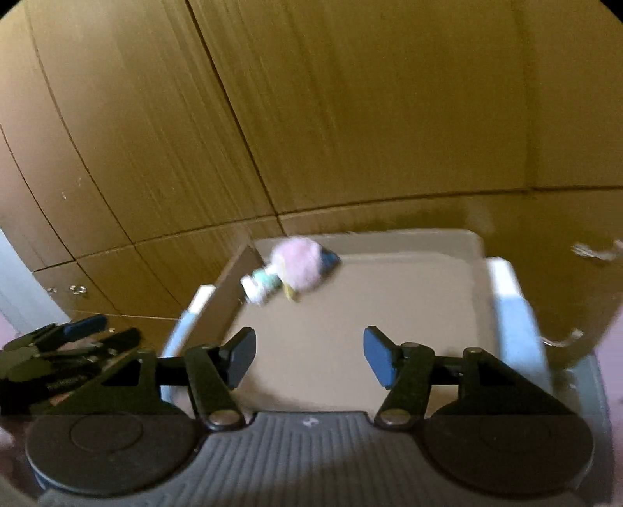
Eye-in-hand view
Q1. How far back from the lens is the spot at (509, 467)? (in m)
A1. 0.033 m

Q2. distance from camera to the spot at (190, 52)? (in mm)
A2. 241 mm

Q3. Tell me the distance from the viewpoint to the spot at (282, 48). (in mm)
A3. 231 mm

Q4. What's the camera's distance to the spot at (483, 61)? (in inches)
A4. 7.3 in

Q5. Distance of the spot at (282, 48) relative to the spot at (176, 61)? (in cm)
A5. 13.0 cm

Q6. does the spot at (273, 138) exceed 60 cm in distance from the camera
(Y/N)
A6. N

